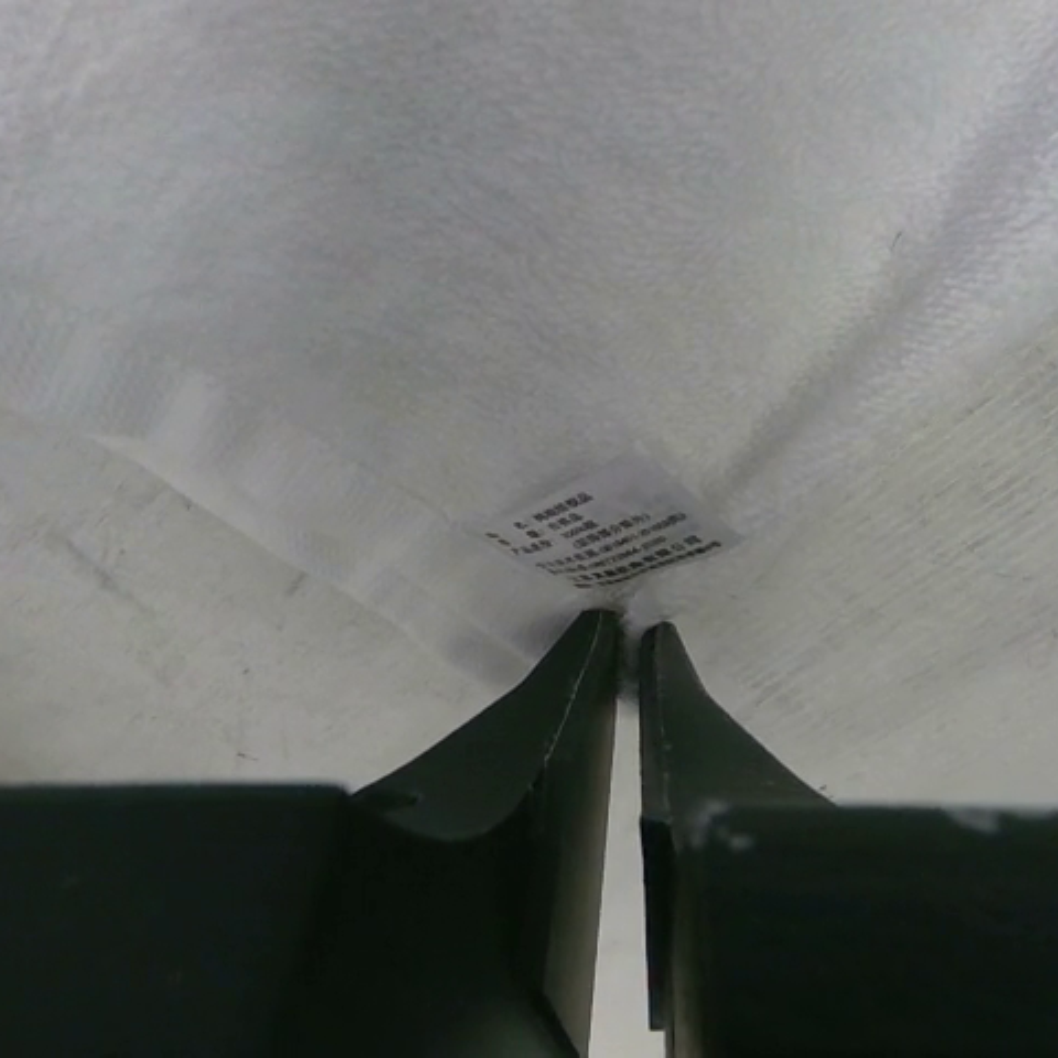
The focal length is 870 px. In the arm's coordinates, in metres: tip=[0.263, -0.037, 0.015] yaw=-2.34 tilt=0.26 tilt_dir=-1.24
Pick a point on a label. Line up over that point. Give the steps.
Label: at (609, 536)
Spot straight below the gripper: (623, 619)
Offset right in the image ≈ -0.003 m
Offset up in the image ≈ 0.018 m
Image right, in the arm's axes = (cos(yaw), sin(yaw)) = (cos(-2.34), sin(-2.34)) = (-0.696, -0.718)
Image up, in the arm's axes = (-sin(yaw), cos(yaw)) = (0.718, -0.696)
Move = offset right · image right + offset up · image up = -0.003 · (-0.696, -0.718) + 0.018 · (0.718, -0.696) = (0.015, -0.010) m
Goal = tip + move = (0.263, -0.037) + (0.015, -0.010) = (0.278, -0.047) m
Length of the move = √(0.015² + (-0.010)²) = 0.018 m
Lined up to begin with (within 0.02 m)? 0.018 < 0.02, so yes
